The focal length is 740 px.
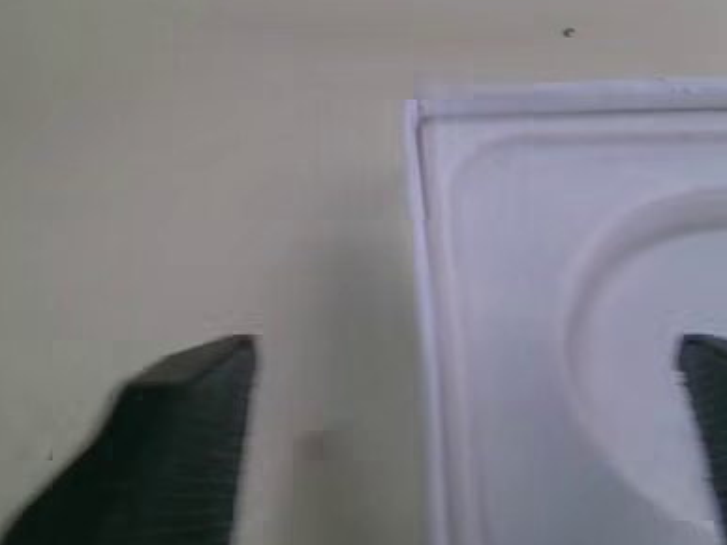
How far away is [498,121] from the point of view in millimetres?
129

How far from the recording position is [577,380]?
118 mm

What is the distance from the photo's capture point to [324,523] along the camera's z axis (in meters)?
0.111

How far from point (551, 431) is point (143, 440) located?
62 mm

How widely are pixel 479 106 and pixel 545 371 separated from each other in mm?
47

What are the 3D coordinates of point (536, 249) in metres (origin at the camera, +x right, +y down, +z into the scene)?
(0.029, -0.004, 0.122)

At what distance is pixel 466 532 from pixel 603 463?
23mm

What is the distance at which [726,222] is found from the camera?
13.2cm

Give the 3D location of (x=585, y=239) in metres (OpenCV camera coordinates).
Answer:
(0.037, -0.005, 0.123)

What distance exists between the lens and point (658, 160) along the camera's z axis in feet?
0.422

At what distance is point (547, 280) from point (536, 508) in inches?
1.46

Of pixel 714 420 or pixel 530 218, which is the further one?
pixel 530 218

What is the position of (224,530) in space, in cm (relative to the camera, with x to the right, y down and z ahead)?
(-1.6, 3.0, 8.5)

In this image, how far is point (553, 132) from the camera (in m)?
0.129

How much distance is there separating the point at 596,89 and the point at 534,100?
0.038 feet

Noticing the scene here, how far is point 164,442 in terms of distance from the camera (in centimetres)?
6.9

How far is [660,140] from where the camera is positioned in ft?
0.424

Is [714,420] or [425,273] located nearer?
[714,420]

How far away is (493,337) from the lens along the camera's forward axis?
115 millimetres
